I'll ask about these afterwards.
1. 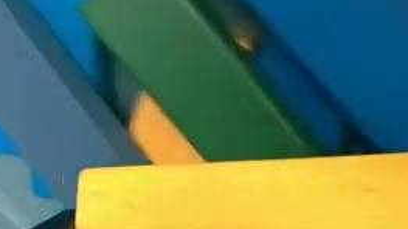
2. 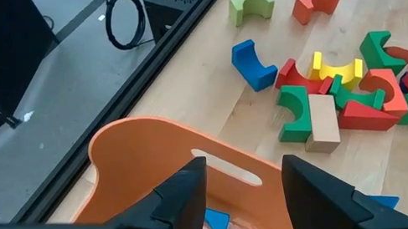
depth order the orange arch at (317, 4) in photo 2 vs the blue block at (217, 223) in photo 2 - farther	the orange arch
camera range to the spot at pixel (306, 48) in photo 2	38.8 cm
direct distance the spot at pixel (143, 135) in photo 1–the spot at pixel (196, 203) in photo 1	4.3 cm
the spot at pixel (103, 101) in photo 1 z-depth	13.7 cm
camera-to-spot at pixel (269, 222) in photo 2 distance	24.2 cm
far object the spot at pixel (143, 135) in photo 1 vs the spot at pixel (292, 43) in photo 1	the spot at pixel (143, 135) in photo 1
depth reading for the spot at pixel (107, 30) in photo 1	12.2 cm
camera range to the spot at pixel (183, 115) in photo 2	33.7 cm
